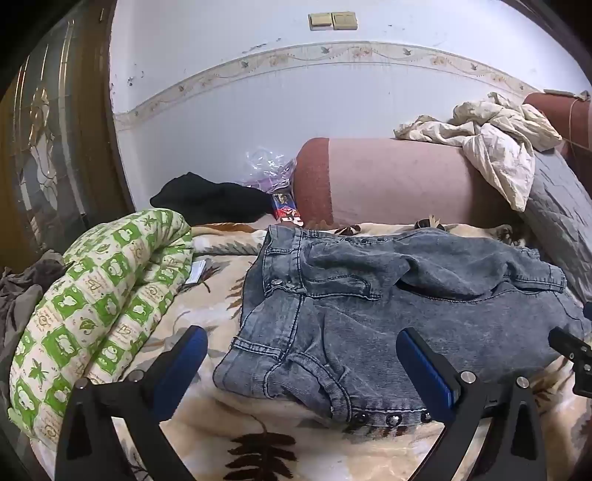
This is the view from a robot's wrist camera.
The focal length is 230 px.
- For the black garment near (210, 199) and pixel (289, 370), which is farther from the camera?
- The black garment near (210, 199).
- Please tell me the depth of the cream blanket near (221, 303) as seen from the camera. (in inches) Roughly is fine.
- 13 inches.
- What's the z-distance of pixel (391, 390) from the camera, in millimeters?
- 172 millimeters.
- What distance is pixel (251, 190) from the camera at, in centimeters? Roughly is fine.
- 55 centimeters.
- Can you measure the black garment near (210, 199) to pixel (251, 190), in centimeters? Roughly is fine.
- 11 centimeters.
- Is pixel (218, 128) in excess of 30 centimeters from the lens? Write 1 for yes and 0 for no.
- 1
